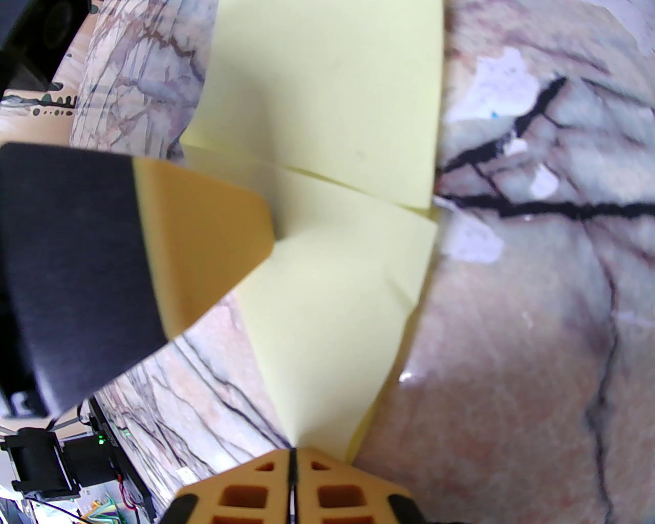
Looking through the wrist camera, do I go up or down to face the paper located at (326,88) head-on? Reply in plain English.
Shift up, then it points at the paper located at (326,88).
Robot self-check: advance 4 cm in gripper direction; still short of the paper located at (326,88)? Return a boolean.
False
What is the lateral distance, with direction, from the gripper tips to the paper located at (326,88)? Reply in plain English.
0.5 cm right.
